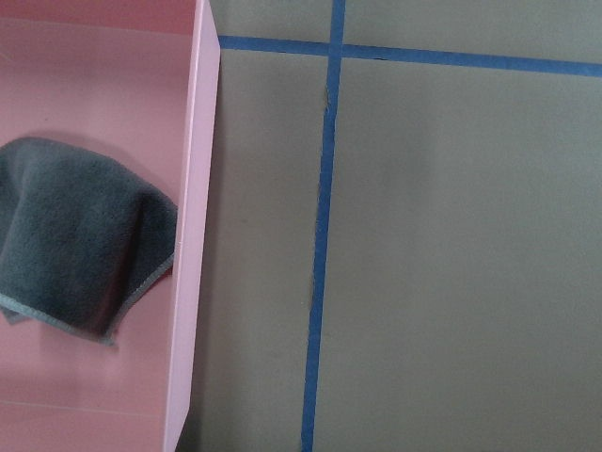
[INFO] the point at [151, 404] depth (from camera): 35.1 centimeters
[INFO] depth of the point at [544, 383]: 35.7 centimeters
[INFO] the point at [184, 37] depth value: 34.1 centimeters
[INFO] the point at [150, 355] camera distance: 35.0 centimeters
